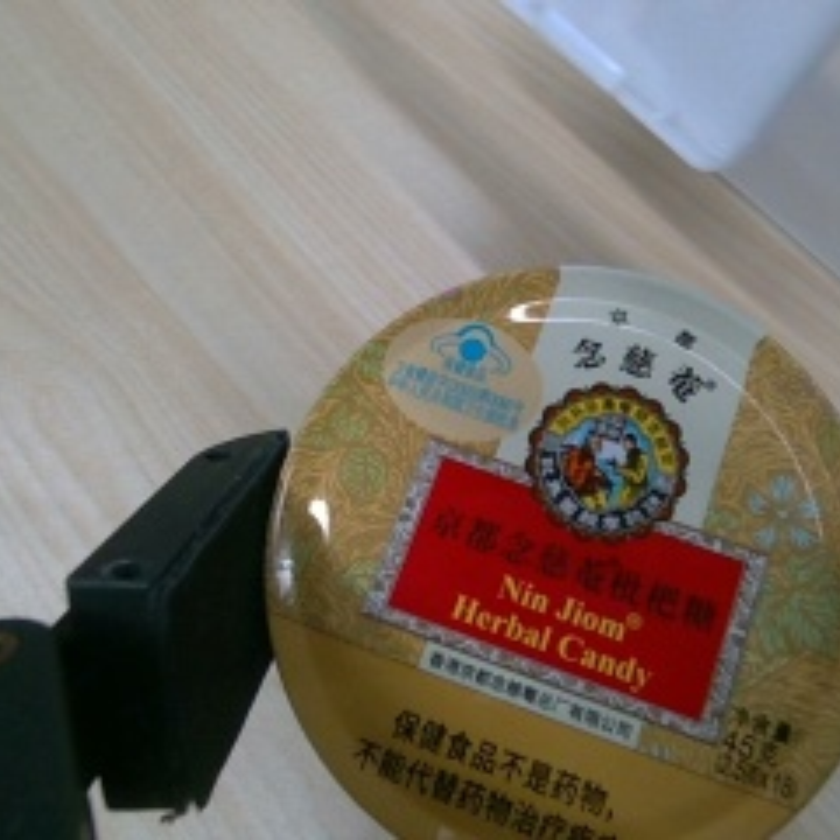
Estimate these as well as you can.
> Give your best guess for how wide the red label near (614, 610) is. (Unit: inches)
0.5in.
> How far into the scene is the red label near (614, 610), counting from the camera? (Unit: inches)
2.8in.
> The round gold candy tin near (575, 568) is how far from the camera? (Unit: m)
0.072m.
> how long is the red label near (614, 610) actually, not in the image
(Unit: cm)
3.1cm.
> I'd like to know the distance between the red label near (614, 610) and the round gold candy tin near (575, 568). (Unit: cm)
0.5cm.
